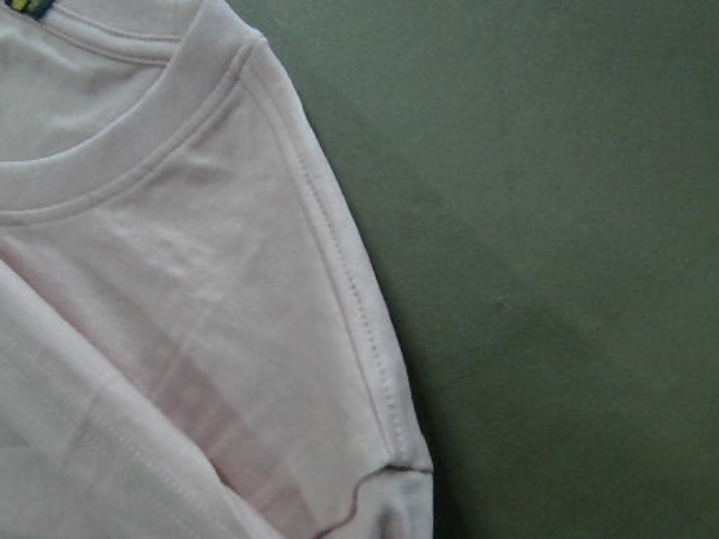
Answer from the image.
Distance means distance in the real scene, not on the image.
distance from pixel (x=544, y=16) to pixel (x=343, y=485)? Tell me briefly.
Somewhere around 14.1 cm.

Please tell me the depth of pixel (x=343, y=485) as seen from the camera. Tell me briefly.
Estimated at 18.2 cm.

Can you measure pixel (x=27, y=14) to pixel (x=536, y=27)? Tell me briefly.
Straight line: 16.9 cm.

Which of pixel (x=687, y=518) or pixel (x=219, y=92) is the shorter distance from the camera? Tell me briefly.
Pixel (x=687, y=518), it seems.

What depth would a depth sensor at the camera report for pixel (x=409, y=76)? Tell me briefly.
Looks like 21.3 cm.

